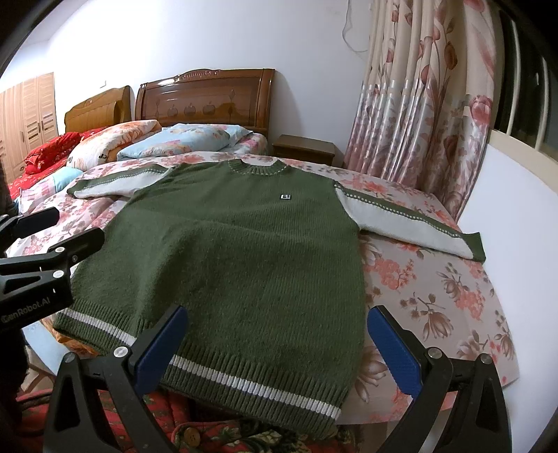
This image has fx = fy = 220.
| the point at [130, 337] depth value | 169mm |
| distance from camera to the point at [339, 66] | 1251mm |
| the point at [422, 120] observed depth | 435mm |
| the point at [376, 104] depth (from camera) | 940mm |
